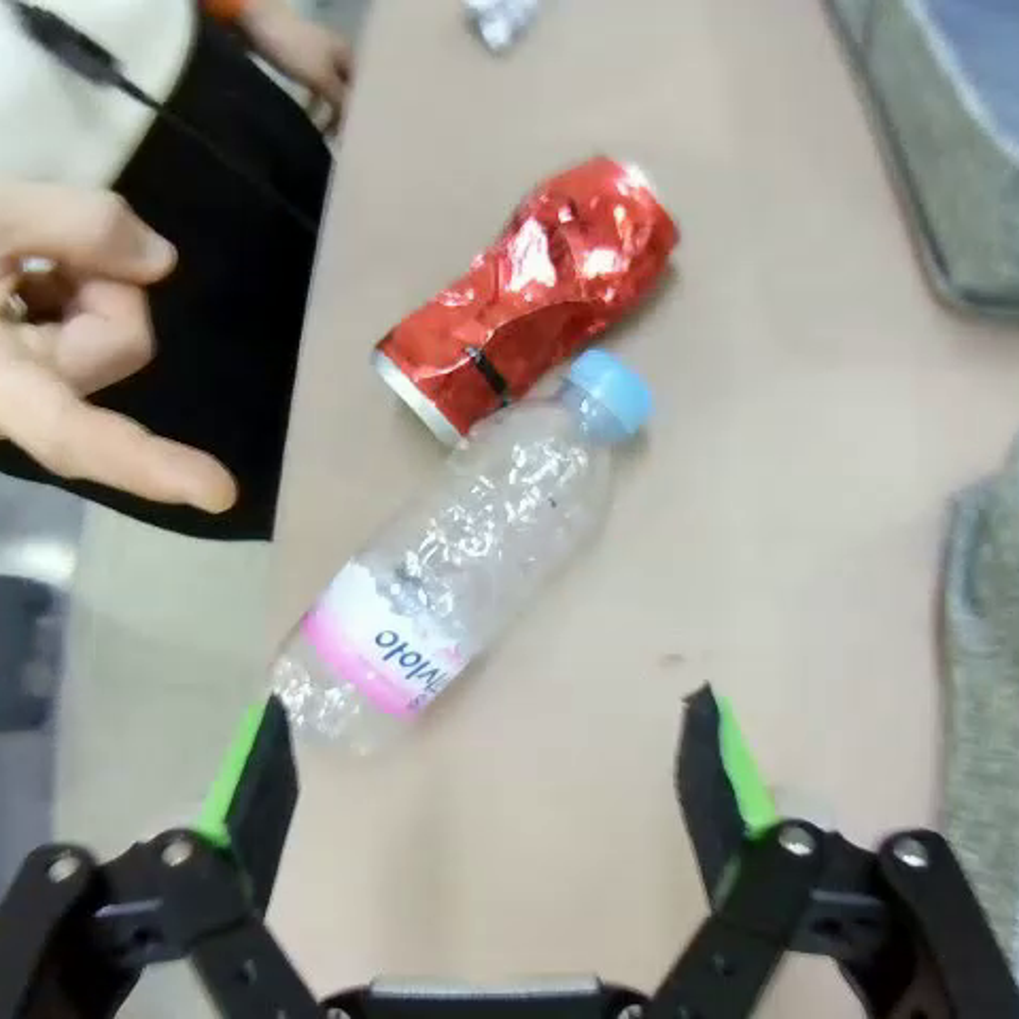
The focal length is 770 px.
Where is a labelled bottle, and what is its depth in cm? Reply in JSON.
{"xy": [468, 553], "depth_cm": 25.8}
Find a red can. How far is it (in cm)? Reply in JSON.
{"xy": [531, 287], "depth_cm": 27.8}
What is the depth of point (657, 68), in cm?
33.2
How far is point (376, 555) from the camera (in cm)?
26.3
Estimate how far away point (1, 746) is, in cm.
154.9
